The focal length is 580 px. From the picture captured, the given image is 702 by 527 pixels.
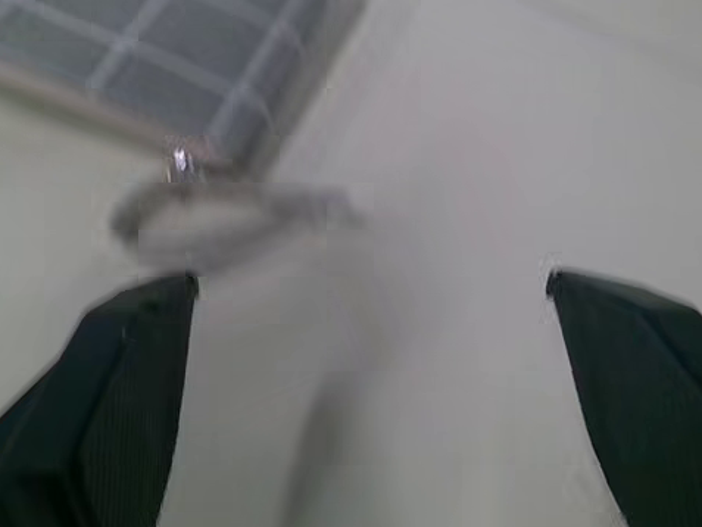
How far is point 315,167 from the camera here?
0.619ft

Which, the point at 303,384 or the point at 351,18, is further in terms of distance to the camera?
the point at 351,18

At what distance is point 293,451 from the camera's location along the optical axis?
13.4 cm

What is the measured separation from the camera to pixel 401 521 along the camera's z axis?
0.423 feet

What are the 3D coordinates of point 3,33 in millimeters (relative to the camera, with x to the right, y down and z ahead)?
(-115, -77, 184)

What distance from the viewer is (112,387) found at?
0.063 m

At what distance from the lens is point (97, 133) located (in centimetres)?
17.8

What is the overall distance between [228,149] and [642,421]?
0.145m

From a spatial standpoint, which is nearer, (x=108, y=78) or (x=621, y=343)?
(x=621, y=343)

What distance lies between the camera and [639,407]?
0.075 m

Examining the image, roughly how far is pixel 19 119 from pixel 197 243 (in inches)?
2.89

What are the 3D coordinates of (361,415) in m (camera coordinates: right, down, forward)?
(0.002, 0.037, 0.142)

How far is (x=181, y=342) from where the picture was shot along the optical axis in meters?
0.090

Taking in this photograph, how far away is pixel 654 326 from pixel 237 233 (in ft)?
0.388

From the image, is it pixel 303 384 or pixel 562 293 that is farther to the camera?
pixel 303 384

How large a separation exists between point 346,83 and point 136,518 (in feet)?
0.588

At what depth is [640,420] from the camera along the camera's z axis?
7.5 cm
